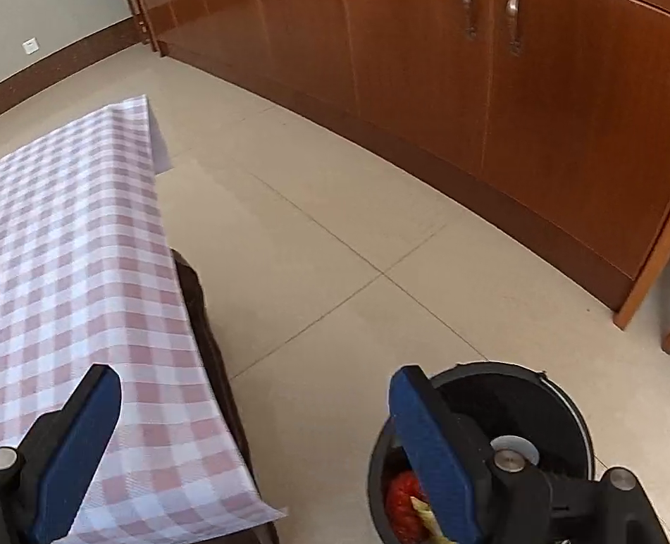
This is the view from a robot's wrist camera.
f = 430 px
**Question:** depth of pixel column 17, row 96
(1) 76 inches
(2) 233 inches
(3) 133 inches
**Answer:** 1

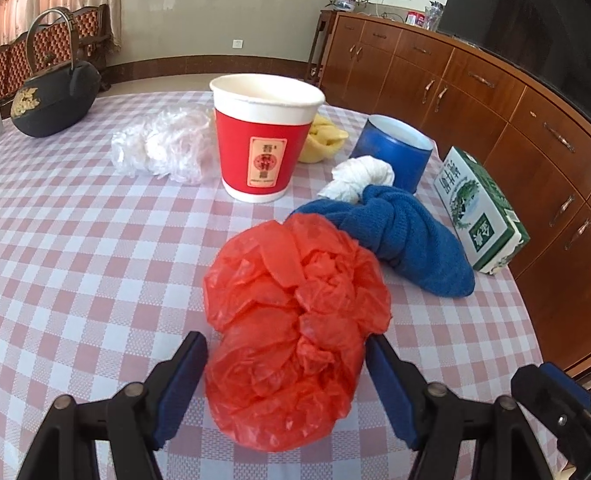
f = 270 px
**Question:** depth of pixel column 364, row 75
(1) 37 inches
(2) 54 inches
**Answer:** 2

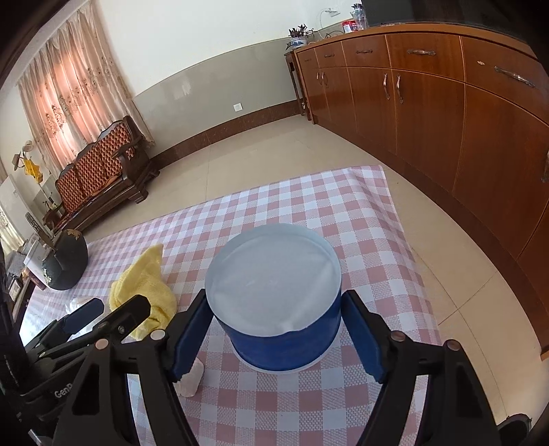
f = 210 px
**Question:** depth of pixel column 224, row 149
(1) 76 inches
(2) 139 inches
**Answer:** 1

